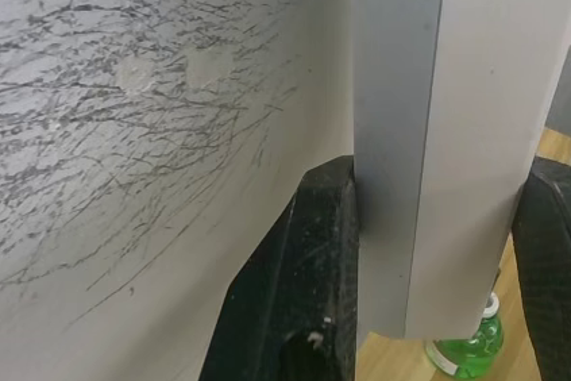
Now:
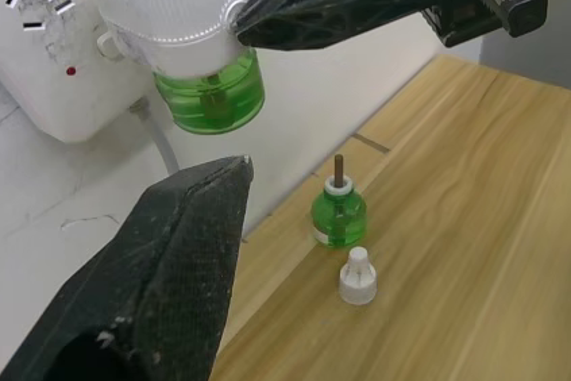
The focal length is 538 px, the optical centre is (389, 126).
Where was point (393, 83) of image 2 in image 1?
hidden
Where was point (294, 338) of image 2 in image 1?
out of view
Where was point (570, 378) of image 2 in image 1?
out of view
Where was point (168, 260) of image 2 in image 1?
on the gripper
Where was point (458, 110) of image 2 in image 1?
hidden
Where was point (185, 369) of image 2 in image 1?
on the gripper
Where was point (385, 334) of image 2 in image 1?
out of view
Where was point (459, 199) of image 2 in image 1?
out of view
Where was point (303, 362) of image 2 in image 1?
out of view
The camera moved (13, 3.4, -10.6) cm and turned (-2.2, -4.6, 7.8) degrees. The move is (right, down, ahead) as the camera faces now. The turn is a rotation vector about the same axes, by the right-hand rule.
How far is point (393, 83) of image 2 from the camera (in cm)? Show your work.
Match in image 1: hidden, so can't triangulate
Depth ≈ 61.6 cm
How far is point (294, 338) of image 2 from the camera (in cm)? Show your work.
Match in image 1: out of view, so can't triangulate
Depth ≈ 36.5 cm
